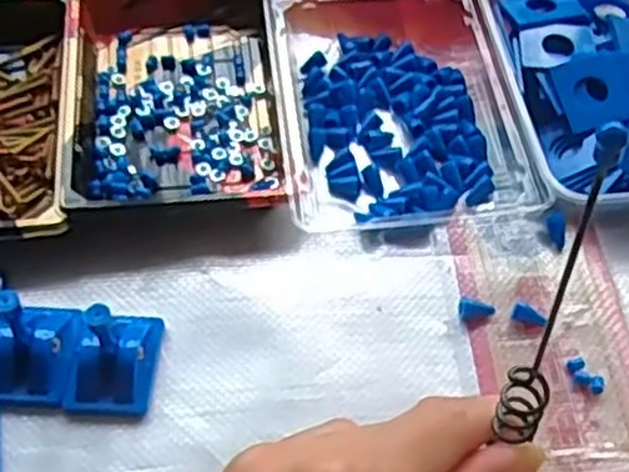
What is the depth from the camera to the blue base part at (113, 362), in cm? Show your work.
Edges: (105, 305), (82, 416)
Physical span across the line of sight ≈ 4.6 cm
Span in pixels = √((105 - 82)² + (416 - 305)²) = 113 px
Focal length ≈ 860 px
Depth = focal length × physical span / span in pixels = 860 × 4.6 / 113 = 35.0 cm
